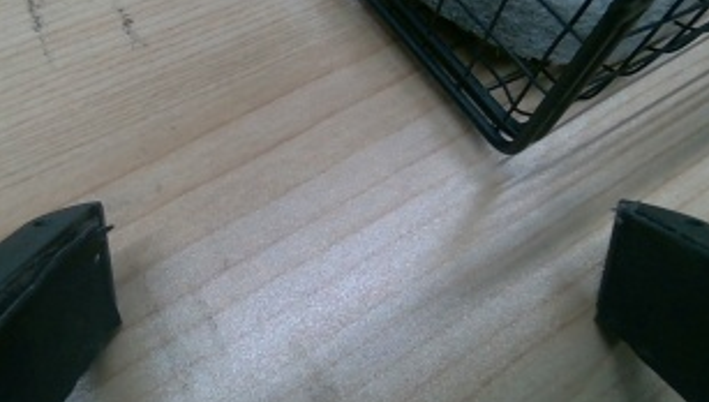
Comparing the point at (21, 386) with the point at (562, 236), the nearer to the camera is the point at (21, 386).
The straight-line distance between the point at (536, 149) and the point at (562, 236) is 2 centimetres.
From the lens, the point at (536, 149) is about 12 centimetres away.
